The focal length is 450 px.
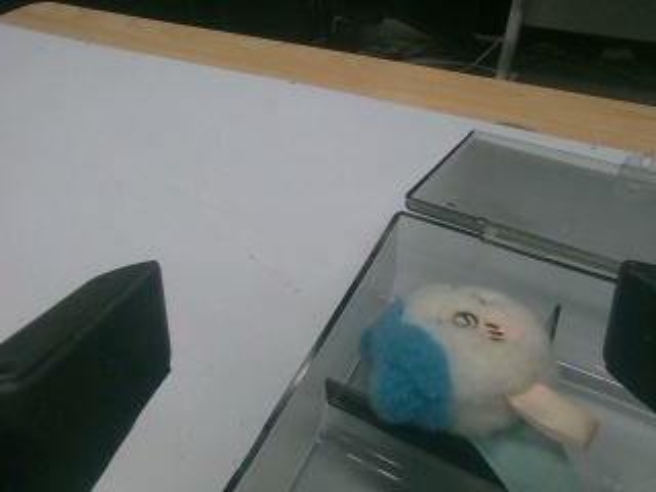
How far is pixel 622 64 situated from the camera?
5.233 feet

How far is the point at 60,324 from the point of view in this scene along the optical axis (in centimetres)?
6.4

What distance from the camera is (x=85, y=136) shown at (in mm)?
282

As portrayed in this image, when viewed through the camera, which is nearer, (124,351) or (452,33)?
(124,351)

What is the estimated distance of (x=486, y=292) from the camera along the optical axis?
141 millimetres

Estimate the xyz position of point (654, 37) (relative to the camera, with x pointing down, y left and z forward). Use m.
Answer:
(-0.596, -0.937, 1.252)

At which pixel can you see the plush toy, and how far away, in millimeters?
(464, 353), 116 millimeters

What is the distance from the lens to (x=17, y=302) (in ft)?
0.634

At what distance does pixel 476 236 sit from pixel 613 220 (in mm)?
102

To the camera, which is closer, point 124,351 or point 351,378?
point 124,351

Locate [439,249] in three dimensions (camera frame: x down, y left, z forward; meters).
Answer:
(0.001, -0.040, 0.157)

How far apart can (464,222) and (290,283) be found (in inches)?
3.12

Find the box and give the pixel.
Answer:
[351,308]

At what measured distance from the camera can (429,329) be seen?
125 mm

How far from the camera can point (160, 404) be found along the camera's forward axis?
0.158 metres

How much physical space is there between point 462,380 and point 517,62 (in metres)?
1.807

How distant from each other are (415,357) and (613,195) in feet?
0.530

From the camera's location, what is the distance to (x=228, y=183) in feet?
0.792

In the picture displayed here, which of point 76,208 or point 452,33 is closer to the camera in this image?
point 76,208
